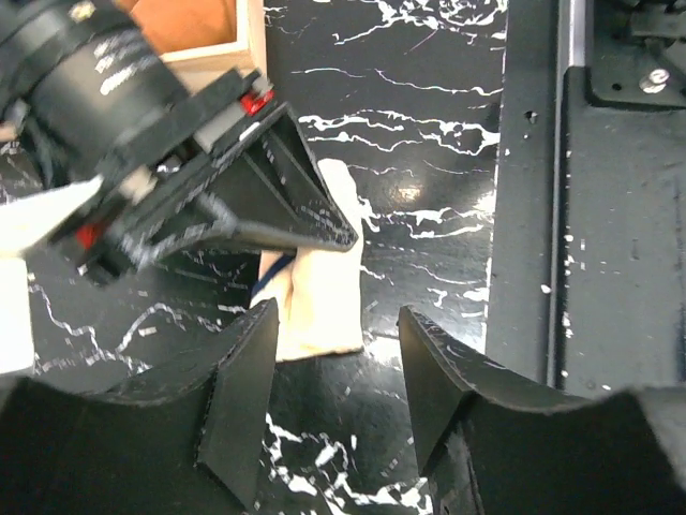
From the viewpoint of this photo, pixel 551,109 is 293 millimeters away.
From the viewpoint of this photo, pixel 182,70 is 263 millimeters away.
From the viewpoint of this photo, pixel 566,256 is 243 millimeters away.
